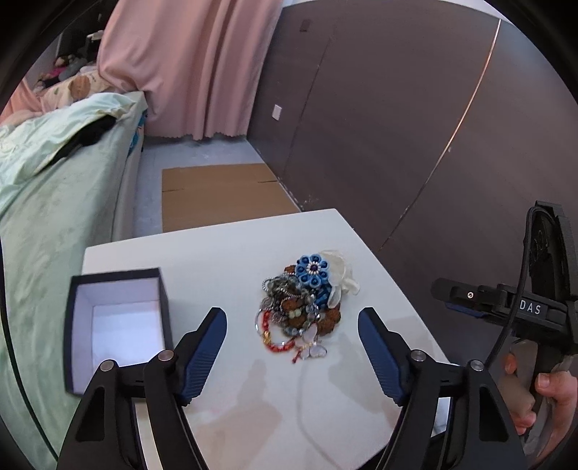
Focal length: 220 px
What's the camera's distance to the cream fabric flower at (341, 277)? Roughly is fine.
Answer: roughly 0.27 m
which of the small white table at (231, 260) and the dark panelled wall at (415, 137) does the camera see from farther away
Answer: the dark panelled wall
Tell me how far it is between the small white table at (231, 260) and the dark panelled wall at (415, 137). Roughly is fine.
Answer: roughly 0.64 m
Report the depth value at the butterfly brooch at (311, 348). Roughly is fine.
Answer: roughly 0.22 m
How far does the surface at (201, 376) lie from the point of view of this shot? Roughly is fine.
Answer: roughly 0.08 m
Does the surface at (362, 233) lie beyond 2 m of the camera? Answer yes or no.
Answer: no
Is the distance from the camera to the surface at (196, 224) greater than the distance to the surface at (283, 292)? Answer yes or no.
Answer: yes
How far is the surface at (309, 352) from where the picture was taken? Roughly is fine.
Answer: roughly 0.22 m
